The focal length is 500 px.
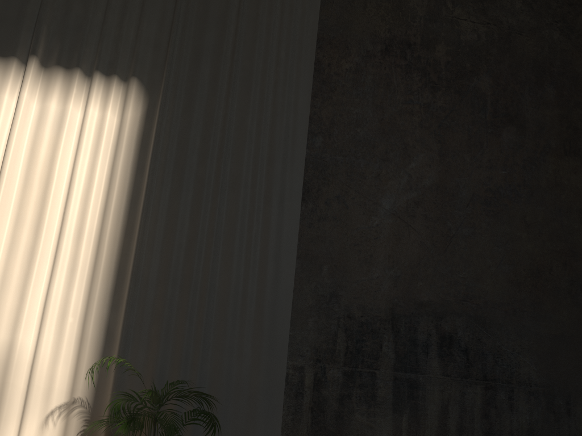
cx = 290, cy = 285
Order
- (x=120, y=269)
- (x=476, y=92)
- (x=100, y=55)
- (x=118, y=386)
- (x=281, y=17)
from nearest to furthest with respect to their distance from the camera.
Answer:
(x=118, y=386), (x=120, y=269), (x=100, y=55), (x=281, y=17), (x=476, y=92)

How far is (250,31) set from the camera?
18.8 ft

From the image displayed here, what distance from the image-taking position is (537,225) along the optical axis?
5.92 m

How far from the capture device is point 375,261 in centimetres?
551

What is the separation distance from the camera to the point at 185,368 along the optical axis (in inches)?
188

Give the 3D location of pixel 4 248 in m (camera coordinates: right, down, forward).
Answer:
(-2.77, -0.35, 4.84)

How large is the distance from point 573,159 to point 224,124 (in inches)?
169

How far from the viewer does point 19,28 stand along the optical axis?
5.27 meters

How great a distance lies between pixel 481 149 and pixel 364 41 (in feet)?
6.37

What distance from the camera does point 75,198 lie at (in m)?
4.98

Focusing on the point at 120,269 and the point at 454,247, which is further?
the point at 454,247

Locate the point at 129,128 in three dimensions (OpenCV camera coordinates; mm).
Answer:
(-1691, -1649, 5225)

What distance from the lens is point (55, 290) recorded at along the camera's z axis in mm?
4754

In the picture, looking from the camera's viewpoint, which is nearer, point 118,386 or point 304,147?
point 118,386

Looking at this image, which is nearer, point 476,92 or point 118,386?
point 118,386

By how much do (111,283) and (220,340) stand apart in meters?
1.20

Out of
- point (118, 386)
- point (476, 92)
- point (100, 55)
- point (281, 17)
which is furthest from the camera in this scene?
point (476, 92)

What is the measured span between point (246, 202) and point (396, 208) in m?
1.73

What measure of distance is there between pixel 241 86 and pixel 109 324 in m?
2.96

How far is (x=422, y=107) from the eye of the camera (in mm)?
6030

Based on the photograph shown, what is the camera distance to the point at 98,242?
495 centimetres

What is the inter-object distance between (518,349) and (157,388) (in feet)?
12.7

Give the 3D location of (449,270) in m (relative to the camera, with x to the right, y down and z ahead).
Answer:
(1.78, -0.17, 5.62)
